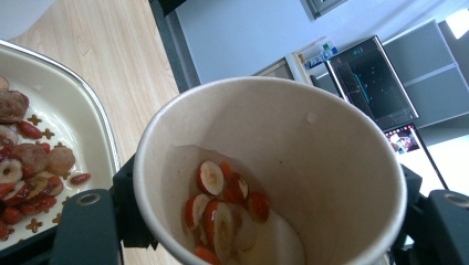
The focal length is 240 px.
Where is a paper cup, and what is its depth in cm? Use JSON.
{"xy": [310, 137], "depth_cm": 10.0}
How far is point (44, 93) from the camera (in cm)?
15.5
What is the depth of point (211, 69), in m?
1.619
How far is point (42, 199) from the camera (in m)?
0.127
